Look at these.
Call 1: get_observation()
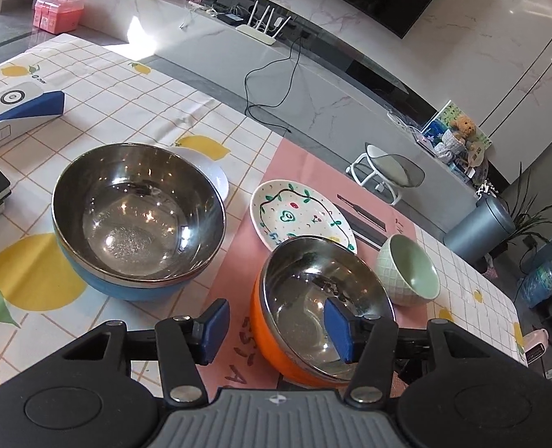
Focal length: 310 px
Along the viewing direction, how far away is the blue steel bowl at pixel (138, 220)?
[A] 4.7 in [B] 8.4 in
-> B
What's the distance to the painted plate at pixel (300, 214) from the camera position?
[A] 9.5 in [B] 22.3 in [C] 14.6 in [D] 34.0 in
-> C
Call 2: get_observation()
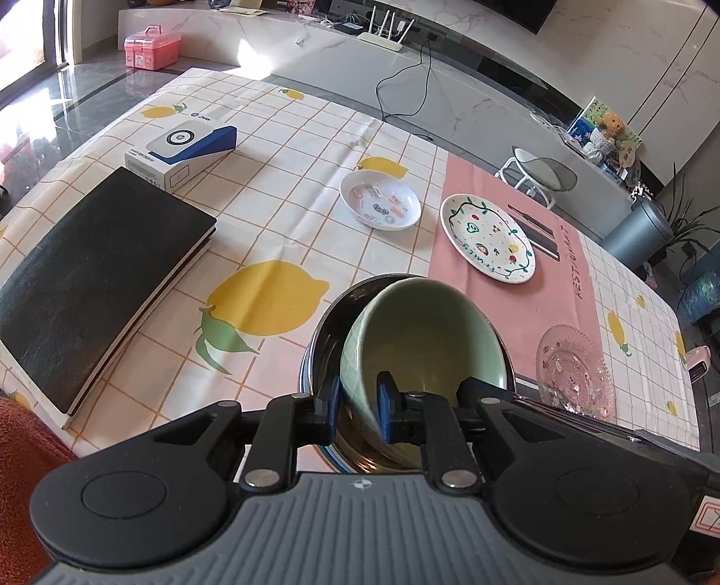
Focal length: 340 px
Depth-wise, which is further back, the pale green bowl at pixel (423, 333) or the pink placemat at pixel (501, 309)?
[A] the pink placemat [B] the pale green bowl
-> A
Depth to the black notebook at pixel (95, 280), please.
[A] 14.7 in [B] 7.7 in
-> B
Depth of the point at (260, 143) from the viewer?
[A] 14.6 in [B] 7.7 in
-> A
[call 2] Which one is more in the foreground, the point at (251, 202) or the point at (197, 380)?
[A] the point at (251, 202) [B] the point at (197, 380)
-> B
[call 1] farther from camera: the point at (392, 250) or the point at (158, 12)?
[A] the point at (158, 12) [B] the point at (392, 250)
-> A
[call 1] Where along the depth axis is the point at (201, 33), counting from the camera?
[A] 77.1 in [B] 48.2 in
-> B
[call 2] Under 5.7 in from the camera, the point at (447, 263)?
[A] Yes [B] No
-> B
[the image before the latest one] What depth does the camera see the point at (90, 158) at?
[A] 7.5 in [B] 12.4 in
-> A
